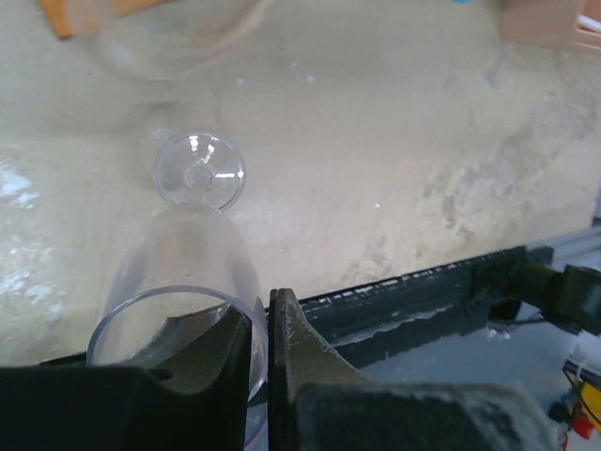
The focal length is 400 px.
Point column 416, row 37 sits 43.4 cm from the camera.
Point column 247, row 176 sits 37.6 cm from the camera.
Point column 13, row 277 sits 30.0 cm from the camera.
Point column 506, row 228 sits 61.7 cm from the camera.
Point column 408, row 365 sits 57.0 cm from the camera.
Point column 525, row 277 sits 60.8 cm from the camera.
